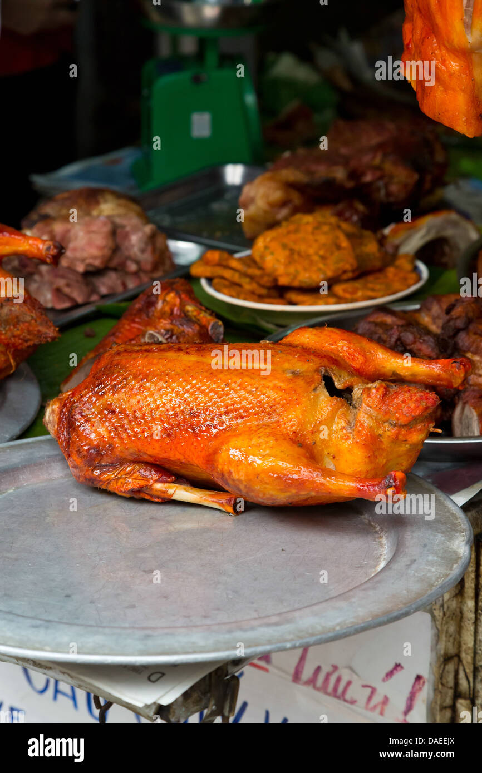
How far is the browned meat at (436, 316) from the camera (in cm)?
221.9
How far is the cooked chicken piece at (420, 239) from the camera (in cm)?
320.3
